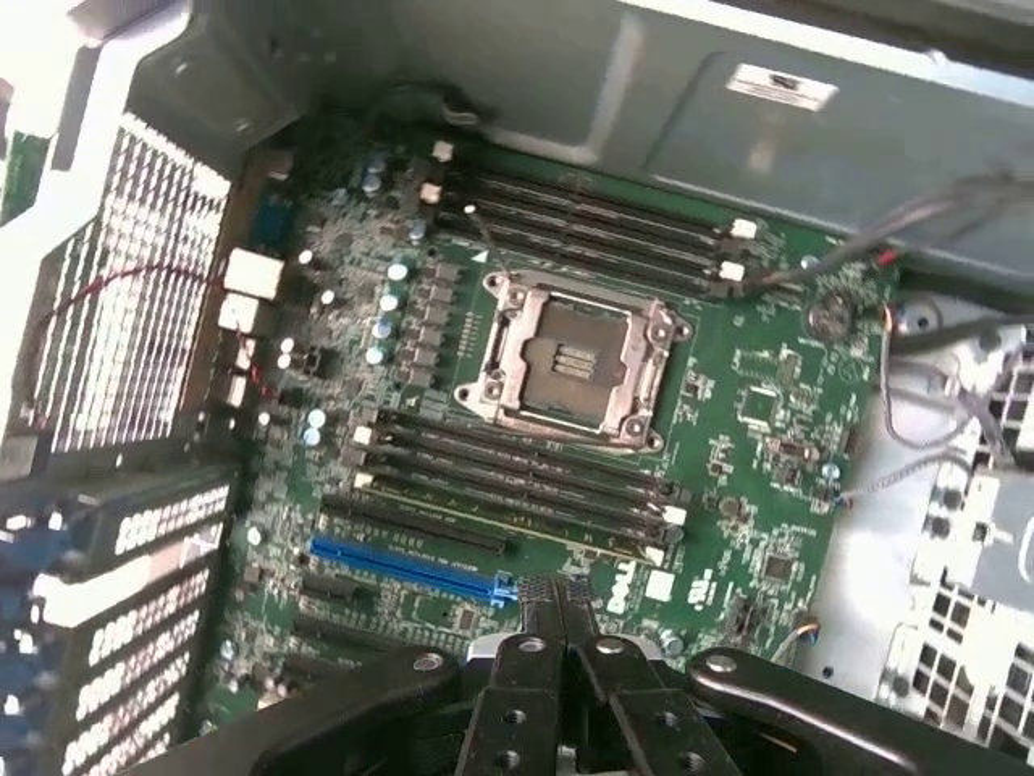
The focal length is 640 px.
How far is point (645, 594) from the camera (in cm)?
31.0
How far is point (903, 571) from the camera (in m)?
0.324
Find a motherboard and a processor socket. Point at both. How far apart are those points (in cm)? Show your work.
Motherboard: pixel (519, 380), depth ≈ 30.2 cm
Processor socket: pixel (575, 354), depth ≈ 30.7 cm
Offset in the image plane ≈ 3.0 cm
Depth offset = 30.7 - 30.2 = 0.5 cm
Straight-line distance = √(offset in the image plane² + depth offset²) = √(3.0² + 0.5²) = 3.0 cm
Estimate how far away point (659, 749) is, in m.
0.074
